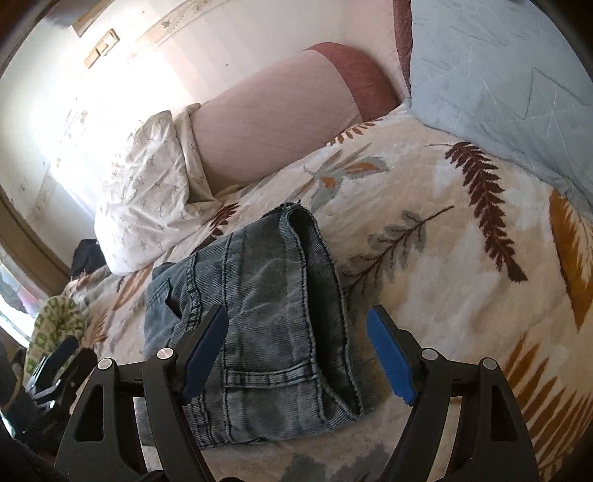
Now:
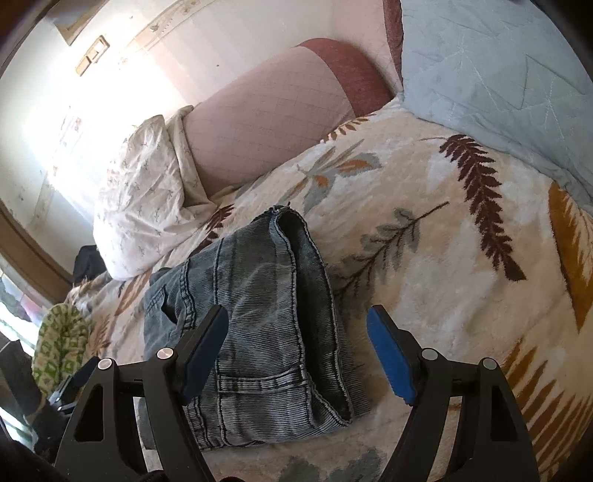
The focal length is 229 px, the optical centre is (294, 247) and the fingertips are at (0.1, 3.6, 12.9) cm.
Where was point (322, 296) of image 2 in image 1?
[332, 292]
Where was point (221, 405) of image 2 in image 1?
[227, 400]
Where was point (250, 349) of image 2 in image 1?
[259, 343]
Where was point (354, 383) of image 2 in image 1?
[364, 378]
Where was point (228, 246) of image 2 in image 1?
[237, 240]
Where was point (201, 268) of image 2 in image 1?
[209, 261]
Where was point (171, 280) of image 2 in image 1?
[176, 274]
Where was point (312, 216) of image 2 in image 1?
[320, 215]
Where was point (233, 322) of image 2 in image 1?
[242, 315]
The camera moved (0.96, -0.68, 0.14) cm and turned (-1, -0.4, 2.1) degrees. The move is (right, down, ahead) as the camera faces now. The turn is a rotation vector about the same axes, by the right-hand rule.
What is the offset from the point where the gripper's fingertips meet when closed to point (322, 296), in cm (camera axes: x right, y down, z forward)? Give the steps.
Same point in image 1: (332, 292)
Lens distortion: small
Corrected for the turn = (332, 292) rotated by (1, 0.4, -2.1) degrees = (335, 286)
Disparity in x = 335 - 322 = 13 px
Pixels from centre = 335 - 294 = 41 px
Depth = (focal length * move right - pixels from centre * move ahead) / disparity = (229 * 0.96 - 41 * 0.14) / 13 = (219.84 - 5.74) / 13 = 214.1 / 13 = 16.5 cm
Right of the camera = (x - centre x) * depth / focal length = (322 - 294) * 16.5 / 229 = 2.0 cm
Down from the camera = (y - centre y) * depth / focal length = (296 - 247) * 16.5 / 229 = 3.5 cm
Offset = (right, down, depth) - fingertips = (2.0, 3.5, 16.5) - (0.1, 3.6, 12.9) = (1.9, -0.1, 3.6) cm
Would the fingertips close on that exact spot? no
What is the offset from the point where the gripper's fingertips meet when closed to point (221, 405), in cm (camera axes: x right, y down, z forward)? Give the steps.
Same point in image 1: (227, 400)
Lens distortion: too large to triangulate
Depth by eye ≈ 11.9 cm
Right of the camera ≈ -4.9 cm
Down from the camera ≈ 10.5 cm
Offset = (right, down, depth) - fingertips = (-4.9, 10.5, 11.9) - (0.1, 3.6, 12.9) = (-5.0, 6.9, -1.0) cm
Would the fingertips close on that exact spot? no
